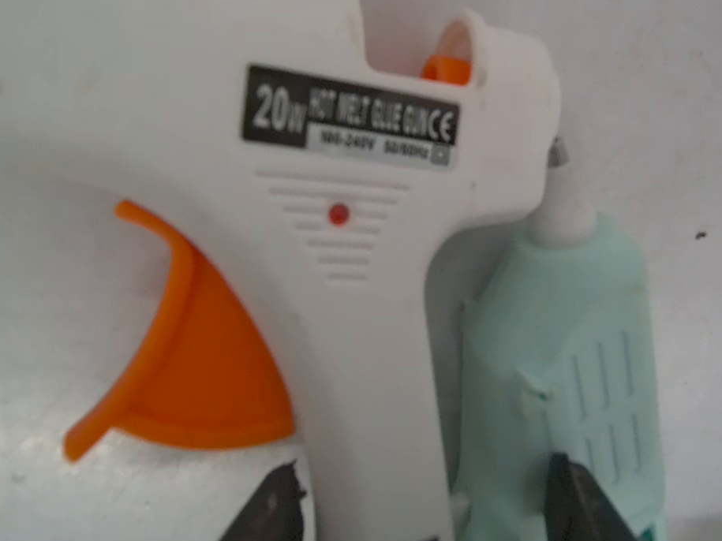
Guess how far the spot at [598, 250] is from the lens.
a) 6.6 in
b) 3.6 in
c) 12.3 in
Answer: b
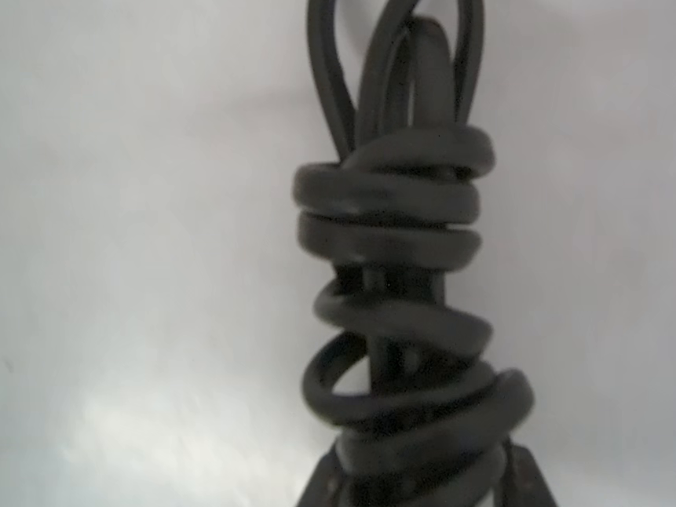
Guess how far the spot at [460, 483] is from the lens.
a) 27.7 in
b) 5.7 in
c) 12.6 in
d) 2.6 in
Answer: d
